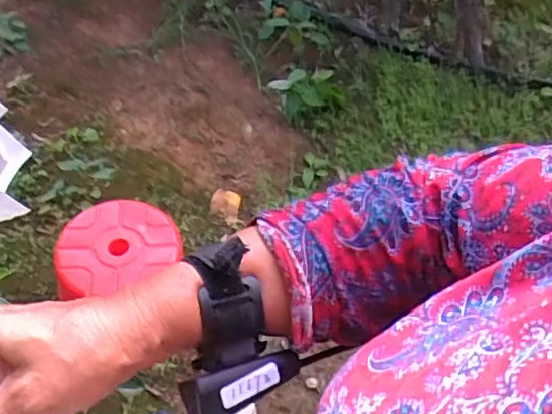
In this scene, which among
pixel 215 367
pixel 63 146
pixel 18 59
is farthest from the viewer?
pixel 18 59

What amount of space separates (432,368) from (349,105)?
155.6 cm

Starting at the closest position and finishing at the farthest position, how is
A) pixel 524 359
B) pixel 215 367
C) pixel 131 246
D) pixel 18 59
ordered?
pixel 524 359, pixel 215 367, pixel 131 246, pixel 18 59

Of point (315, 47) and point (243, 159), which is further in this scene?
point (315, 47)

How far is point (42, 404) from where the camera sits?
287 mm

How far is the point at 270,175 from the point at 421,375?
136.8cm

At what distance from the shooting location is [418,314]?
31.4cm

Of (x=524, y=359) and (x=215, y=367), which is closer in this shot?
(x=524, y=359)

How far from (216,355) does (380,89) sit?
1530 millimetres

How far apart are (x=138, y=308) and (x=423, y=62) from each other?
1.68 m

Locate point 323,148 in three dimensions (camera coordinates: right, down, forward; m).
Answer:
(0.138, -0.173, 1.737)

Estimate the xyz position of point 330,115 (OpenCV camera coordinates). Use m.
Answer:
(0.158, -0.270, 1.726)

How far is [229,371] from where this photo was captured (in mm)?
349

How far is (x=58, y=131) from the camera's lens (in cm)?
166.6

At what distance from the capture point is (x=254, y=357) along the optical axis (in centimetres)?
35.7

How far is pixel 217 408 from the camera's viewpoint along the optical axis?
343 millimetres

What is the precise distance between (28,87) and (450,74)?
1.26 meters

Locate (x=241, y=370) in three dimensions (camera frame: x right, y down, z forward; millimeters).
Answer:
(-21, 97, 352)

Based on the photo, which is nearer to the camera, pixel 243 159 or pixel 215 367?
pixel 215 367

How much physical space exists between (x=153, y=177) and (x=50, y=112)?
0.39 metres

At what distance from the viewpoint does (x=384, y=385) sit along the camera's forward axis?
0.27 meters

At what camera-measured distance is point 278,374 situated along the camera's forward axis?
1.181 ft

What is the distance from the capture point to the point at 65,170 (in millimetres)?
1453
